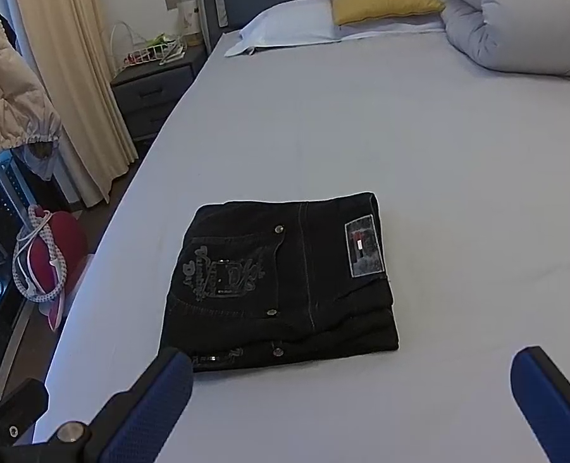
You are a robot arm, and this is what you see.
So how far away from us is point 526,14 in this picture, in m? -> 0.73
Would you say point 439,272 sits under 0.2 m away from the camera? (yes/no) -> no
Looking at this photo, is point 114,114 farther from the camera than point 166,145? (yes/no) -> yes
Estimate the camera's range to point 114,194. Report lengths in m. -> 1.76
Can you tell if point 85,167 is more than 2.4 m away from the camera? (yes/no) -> no
